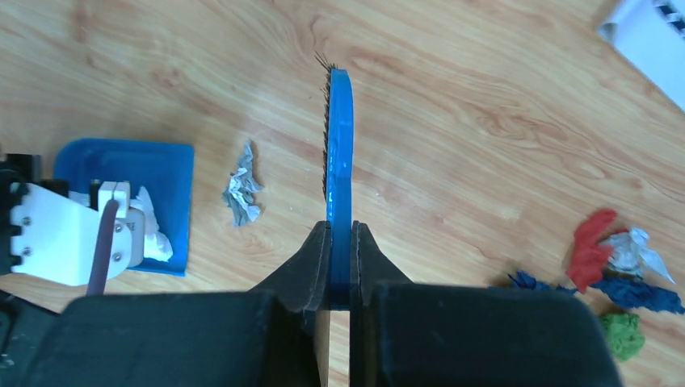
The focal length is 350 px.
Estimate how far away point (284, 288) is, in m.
0.078
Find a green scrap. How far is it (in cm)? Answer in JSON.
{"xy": [622, 332], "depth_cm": 31.5}
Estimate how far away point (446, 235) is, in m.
0.331
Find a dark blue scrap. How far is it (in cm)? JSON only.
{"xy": [638, 292], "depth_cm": 30.9}
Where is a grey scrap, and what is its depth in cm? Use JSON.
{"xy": [242, 192], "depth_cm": 32.7}
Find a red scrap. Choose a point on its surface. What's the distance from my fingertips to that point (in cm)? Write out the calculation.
Where the fingertips would meet: at (325, 233), depth ≈ 14.9 cm
Red scrap: at (590, 246), depth ≈ 31.7 cm
Forward = object depth − fingertip depth = 31.7 − 14.9 = 16.8 cm
Right of the fingertips ≈ 23.8 cm
Down from the fingertips ≈ 3.3 cm
Distance = √(forward² + right² + down²) = √(16.8² + 23.8² + 3.3²) = 29.3 cm
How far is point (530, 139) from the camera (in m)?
0.311
